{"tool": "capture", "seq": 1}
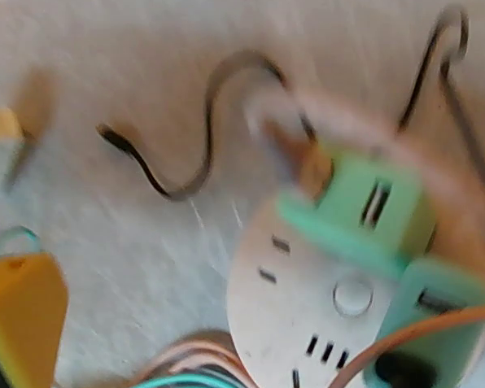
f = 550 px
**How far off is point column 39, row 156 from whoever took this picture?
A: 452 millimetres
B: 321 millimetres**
B: 321 millimetres

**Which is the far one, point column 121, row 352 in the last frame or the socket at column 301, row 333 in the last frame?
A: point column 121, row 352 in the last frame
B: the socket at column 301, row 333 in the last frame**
A: point column 121, row 352 in the last frame

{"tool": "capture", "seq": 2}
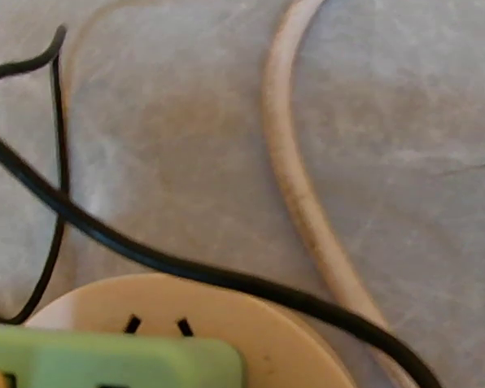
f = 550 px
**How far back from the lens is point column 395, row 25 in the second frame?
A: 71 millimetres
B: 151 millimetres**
B: 151 millimetres

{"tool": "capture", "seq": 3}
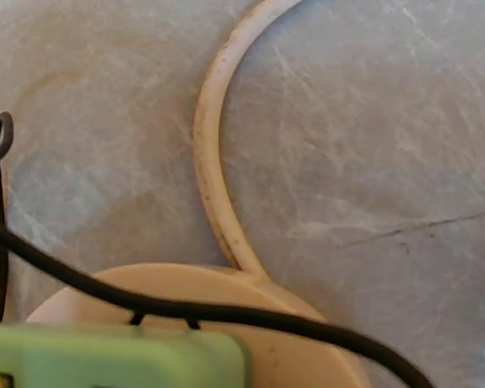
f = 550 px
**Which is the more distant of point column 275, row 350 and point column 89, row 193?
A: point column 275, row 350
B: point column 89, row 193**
B: point column 89, row 193

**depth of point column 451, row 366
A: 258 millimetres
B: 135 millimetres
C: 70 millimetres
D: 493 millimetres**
B: 135 millimetres

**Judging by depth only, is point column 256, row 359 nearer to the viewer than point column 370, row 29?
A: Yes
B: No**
A: Yes

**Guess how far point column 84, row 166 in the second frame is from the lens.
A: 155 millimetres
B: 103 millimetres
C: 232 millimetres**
A: 155 millimetres

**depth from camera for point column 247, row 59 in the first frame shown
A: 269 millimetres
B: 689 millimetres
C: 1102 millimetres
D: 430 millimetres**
A: 269 millimetres

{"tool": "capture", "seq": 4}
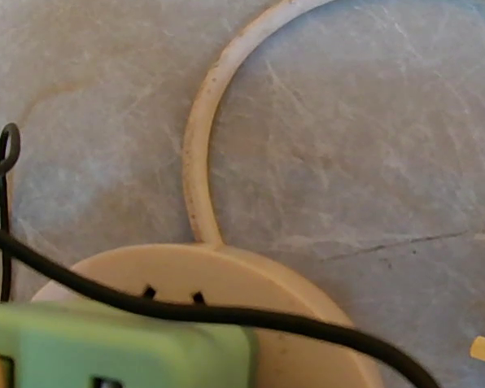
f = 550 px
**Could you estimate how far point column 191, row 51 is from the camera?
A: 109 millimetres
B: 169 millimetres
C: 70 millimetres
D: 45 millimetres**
B: 169 millimetres

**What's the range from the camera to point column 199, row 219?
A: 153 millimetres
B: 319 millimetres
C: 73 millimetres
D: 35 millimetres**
A: 153 millimetres

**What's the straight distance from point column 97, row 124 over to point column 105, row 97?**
9 millimetres

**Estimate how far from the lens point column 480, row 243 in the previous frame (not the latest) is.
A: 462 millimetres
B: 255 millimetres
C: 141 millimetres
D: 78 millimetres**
C: 141 millimetres

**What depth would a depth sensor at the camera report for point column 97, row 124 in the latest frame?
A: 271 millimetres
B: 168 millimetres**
B: 168 millimetres

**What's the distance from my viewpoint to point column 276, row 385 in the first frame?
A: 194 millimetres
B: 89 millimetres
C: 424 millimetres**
A: 194 millimetres

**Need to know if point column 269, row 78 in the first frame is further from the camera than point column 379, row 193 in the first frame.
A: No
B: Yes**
B: Yes

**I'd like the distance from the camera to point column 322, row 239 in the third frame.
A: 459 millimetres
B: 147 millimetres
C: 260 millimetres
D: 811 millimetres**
B: 147 millimetres

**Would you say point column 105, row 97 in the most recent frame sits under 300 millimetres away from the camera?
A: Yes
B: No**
A: Yes

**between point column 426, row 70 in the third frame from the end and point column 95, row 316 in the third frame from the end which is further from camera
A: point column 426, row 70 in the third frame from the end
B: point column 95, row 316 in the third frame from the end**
A: point column 426, row 70 in the third frame from the end

